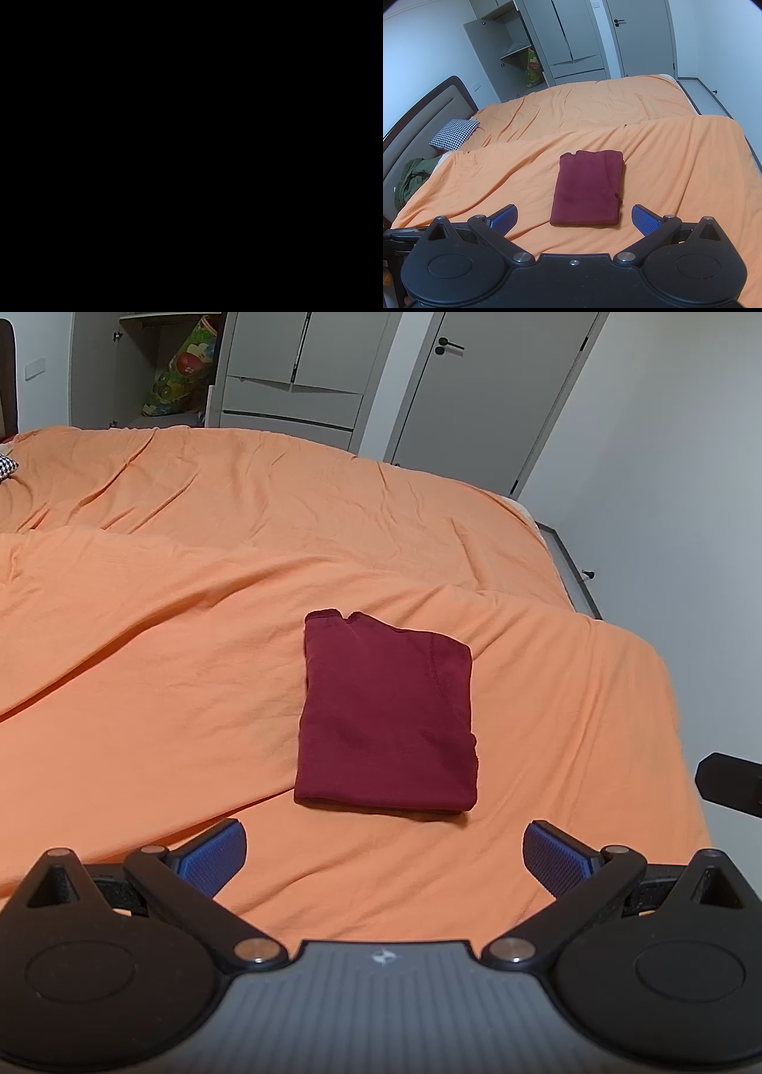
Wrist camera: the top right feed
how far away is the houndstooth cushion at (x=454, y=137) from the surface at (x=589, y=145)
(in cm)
about 133.0 cm
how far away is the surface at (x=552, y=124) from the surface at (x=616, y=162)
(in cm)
about 66.3 cm
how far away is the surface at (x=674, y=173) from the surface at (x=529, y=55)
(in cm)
about 280.8 cm
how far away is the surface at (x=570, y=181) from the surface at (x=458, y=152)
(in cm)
about 79.3 cm
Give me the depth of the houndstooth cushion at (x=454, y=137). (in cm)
about 131.9 cm
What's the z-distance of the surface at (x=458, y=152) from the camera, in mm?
about 909 mm
